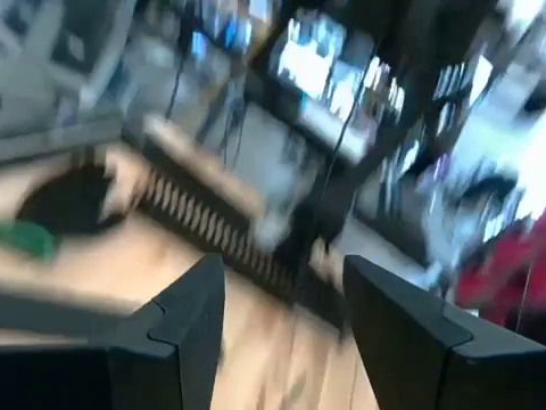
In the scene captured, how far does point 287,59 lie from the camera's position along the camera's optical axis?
0.923m

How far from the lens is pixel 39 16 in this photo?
135.7 centimetres

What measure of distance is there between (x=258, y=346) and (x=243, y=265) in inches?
4.98

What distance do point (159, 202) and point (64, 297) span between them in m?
0.231

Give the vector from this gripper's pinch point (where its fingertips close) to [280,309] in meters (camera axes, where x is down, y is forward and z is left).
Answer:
(0.140, 0.458, -0.006)

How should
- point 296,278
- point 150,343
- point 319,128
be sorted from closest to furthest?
point 150,343
point 296,278
point 319,128

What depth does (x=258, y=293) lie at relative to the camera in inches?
22.24

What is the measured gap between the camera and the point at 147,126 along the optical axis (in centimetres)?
73.7

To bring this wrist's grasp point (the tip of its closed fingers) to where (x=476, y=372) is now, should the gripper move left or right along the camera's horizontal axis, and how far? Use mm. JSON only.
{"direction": "right", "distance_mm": 25}

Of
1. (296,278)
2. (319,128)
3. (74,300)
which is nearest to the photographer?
(74,300)

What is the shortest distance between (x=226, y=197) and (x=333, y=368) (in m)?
0.350

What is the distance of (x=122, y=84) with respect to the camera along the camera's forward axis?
1640mm

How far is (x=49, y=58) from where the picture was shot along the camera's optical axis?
1.407 meters

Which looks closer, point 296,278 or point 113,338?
point 113,338

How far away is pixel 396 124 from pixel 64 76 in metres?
1.427

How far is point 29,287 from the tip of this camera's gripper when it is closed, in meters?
0.361

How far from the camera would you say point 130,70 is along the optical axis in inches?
63.79

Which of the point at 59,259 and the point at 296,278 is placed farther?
the point at 296,278

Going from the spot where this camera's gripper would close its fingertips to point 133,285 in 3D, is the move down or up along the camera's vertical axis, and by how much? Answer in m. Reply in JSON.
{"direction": "down", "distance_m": 0.078}

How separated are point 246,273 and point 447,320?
19.93 inches

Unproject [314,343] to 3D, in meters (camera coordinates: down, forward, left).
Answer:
(0.208, 0.554, -0.062)

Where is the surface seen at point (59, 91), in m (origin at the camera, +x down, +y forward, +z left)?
(-0.464, 1.459, 0.874)

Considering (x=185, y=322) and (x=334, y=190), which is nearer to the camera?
(x=185, y=322)

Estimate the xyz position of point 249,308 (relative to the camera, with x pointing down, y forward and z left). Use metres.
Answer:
(0.149, 0.531, 0.034)

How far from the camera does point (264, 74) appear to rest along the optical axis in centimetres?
92.0

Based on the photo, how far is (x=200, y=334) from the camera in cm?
7.3

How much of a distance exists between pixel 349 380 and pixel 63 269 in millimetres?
415
